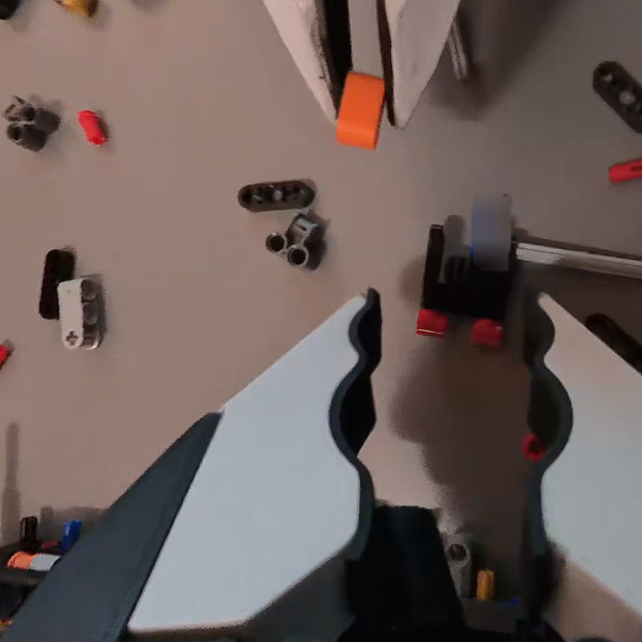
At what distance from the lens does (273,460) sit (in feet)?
0.284

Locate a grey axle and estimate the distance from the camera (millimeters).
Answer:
[592, 256], 140 millimeters

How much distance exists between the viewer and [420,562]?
89 mm

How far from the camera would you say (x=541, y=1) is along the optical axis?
0.155 metres

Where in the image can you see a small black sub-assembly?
[464,278]

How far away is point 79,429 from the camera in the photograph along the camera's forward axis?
210mm

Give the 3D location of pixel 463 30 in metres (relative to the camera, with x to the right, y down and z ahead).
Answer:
(0.045, -0.086, 0.164)

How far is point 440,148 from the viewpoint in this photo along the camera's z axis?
0.165 m

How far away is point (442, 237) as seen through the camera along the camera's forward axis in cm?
15.2

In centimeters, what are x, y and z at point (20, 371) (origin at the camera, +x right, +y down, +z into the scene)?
(-9.6, 1.9, 22.1)

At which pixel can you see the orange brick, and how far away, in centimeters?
(361,110), 11.7 centimeters

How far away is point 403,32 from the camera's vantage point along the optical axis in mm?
108

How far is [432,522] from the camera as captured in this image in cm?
9.4
